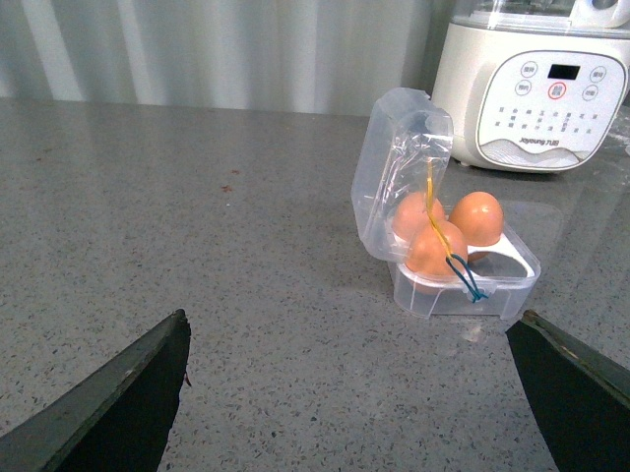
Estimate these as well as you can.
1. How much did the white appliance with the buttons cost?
Can't tell from the photo.
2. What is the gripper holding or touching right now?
The gripper isn't holding anything; its jaws are open and empty.
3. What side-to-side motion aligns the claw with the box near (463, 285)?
right: 3.4 inches
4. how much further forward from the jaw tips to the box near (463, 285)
5.0 inches
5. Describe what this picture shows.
Between two open black gripper jaws is a dark speckled countertop with a clear plastic container of brown eggs, and a white appliance with buttons and a small display stands behind it.
